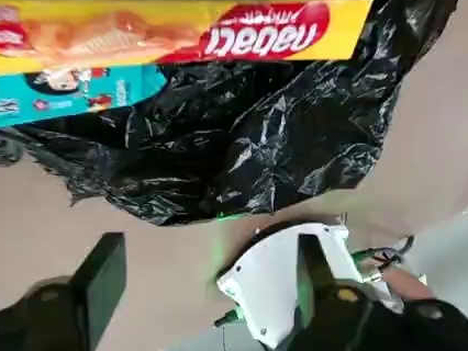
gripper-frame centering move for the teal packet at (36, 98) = left: 10.6 cm, up: 4.8 cm
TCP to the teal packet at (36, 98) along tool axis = 8.8 cm
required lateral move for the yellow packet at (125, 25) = left
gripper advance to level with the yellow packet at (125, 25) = 1.6 cm
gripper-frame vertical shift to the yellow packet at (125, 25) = up: 8.2 cm
